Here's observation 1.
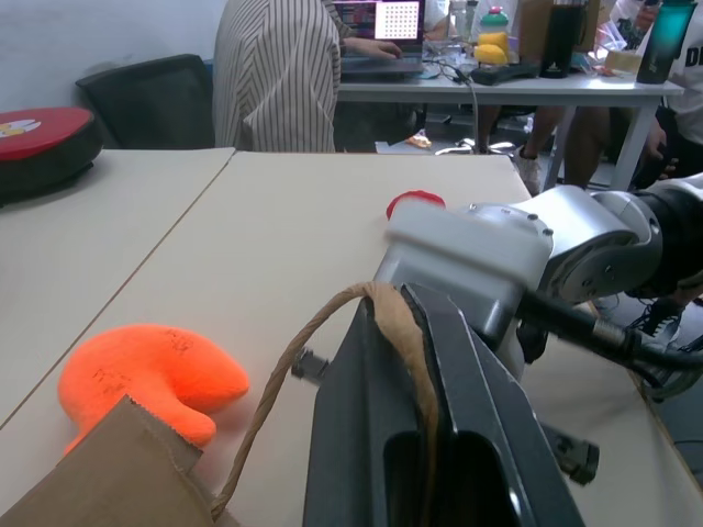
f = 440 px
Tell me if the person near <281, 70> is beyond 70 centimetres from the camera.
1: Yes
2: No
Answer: 1
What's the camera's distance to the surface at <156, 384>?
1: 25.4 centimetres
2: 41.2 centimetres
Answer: 1
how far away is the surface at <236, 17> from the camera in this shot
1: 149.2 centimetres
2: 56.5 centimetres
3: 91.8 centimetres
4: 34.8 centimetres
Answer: 3
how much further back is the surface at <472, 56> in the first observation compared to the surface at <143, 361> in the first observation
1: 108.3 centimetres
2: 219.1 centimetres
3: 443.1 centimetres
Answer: 1
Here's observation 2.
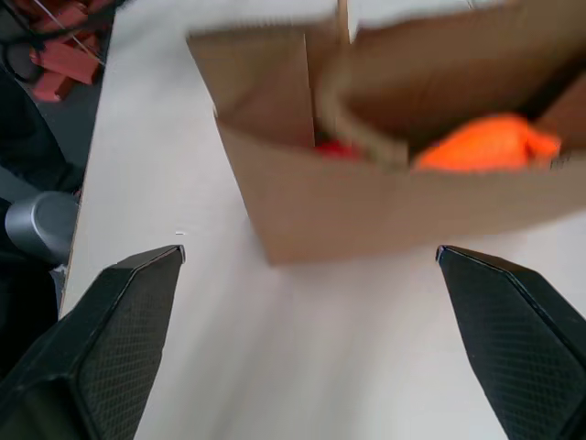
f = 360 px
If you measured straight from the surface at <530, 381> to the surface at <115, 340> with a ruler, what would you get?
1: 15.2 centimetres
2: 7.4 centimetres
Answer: 2
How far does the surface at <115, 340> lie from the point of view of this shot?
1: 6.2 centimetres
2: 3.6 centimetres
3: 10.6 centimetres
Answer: 1
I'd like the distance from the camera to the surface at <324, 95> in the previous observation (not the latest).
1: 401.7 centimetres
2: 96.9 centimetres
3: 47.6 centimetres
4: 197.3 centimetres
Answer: 2
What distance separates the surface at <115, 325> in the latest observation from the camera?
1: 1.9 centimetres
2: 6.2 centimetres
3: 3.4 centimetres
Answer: 2
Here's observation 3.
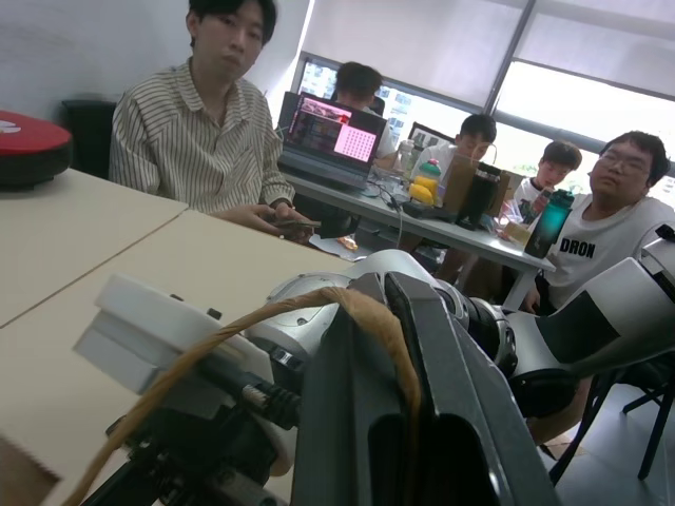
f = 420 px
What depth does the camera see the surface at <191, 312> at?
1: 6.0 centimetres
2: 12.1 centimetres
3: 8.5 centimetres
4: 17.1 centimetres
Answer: 2
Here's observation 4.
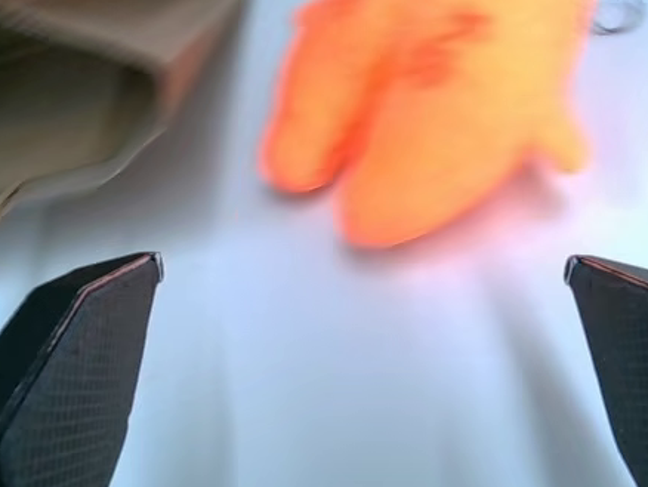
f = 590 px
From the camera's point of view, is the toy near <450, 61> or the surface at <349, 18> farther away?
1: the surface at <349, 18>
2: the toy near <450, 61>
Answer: 1
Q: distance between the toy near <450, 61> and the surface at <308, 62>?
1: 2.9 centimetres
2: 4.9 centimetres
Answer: 2
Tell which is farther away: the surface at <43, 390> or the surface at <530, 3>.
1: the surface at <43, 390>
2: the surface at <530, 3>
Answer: 2
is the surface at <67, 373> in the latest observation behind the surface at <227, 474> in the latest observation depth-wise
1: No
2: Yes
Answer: 1
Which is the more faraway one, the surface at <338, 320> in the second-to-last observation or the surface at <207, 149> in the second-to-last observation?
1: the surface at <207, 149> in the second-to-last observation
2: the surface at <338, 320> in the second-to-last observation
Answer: 1
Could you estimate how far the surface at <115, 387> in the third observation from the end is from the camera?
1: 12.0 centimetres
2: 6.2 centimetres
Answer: 2
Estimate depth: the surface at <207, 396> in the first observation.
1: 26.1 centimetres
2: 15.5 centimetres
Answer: 1
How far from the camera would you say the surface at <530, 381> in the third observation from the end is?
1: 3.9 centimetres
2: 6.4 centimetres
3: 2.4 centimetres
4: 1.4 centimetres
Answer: 2
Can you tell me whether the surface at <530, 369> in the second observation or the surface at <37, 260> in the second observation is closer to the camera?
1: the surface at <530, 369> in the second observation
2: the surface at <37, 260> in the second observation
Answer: 1
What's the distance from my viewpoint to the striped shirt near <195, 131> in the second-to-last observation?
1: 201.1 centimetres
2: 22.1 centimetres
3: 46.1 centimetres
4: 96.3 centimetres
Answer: 4
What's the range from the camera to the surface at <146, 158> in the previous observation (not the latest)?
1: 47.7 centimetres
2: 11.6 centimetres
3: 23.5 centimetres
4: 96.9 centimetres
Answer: 4
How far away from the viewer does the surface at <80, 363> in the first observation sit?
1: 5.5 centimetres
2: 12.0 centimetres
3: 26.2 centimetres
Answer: 3
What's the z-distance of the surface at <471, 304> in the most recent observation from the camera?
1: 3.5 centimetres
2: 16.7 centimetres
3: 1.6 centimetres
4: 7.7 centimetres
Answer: 2
